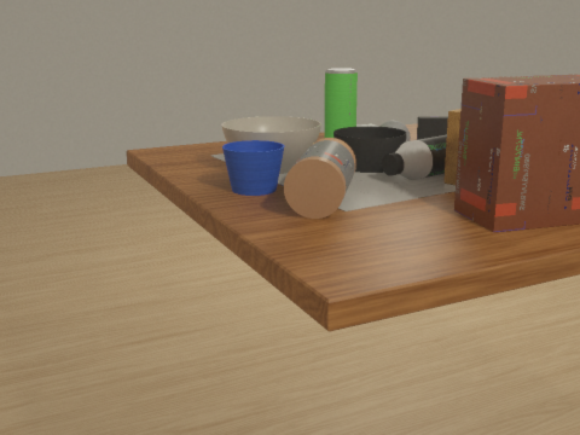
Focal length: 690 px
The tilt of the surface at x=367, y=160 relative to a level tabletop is 76 degrees.
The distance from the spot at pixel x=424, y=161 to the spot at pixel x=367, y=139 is 92 mm.
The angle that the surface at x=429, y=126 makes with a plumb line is 0 degrees.
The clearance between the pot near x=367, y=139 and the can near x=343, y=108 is 47 mm.
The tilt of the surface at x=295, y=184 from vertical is 0 degrees.
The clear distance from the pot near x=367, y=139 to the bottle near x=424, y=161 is 18 mm.
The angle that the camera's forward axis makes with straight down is 73 degrees.
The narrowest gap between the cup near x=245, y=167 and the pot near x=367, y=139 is 121 mm.
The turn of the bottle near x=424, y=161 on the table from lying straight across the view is 38 degrees.
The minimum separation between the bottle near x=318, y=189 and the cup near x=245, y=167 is 26 mm.
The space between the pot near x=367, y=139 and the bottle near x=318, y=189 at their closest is 39 mm.
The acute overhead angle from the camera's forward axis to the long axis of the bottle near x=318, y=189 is 11 degrees.
